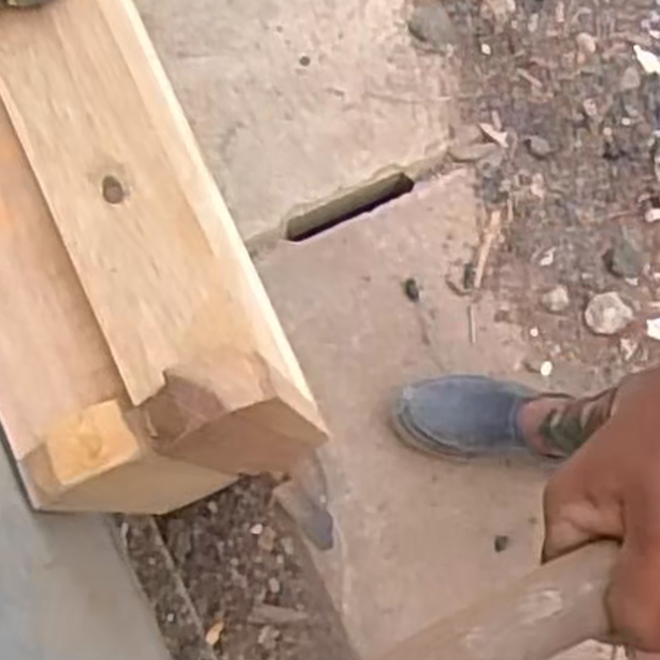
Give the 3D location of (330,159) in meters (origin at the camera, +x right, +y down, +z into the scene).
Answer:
(0.000, -0.233, 1.392)

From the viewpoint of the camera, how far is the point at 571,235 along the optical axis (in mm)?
1384

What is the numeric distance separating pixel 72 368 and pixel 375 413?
58.2cm

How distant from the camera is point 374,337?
53.10 inches

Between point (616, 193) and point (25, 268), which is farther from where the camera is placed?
point (616, 193)

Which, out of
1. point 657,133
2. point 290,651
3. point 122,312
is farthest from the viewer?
point 657,133

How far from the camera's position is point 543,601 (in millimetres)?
382

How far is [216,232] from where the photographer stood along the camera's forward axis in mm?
1306

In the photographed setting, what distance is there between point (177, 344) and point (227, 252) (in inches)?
20.45

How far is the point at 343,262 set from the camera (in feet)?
4.454

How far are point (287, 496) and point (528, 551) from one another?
31.4cm

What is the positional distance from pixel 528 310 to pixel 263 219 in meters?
0.375

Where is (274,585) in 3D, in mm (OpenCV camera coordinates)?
(-70, 320, 1277)

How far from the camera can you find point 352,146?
4.588 ft

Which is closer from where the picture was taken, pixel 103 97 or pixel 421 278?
pixel 103 97

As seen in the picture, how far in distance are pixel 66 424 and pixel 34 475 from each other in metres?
0.048

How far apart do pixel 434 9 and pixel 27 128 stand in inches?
30.64

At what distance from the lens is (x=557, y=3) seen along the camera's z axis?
1446mm

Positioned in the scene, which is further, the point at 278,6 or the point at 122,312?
the point at 278,6

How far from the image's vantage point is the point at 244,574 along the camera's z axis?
1277 mm

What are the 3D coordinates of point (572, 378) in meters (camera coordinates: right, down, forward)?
(0.320, 0.064, 1.337)

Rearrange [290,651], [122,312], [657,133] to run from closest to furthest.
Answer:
1. [122,312]
2. [290,651]
3. [657,133]

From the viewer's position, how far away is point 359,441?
4.272ft
